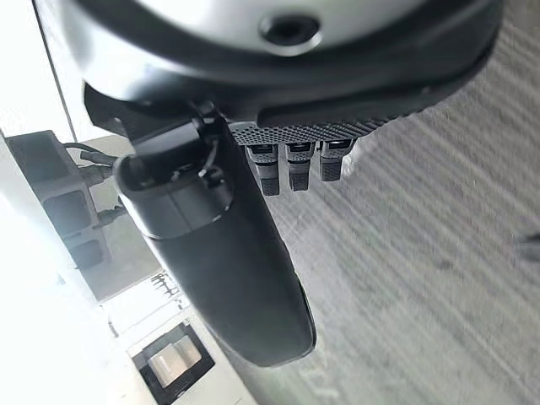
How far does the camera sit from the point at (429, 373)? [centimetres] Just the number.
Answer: 78.5
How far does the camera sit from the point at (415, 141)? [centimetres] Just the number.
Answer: 55.8
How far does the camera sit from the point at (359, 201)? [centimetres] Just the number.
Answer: 72.0
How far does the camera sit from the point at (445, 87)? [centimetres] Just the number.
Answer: 4.8
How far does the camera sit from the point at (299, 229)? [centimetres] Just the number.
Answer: 94.6
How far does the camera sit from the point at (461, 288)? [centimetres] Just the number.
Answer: 61.5
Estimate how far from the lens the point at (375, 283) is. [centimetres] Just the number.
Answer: 79.5
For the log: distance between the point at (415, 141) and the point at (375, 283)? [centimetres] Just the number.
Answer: 45.1
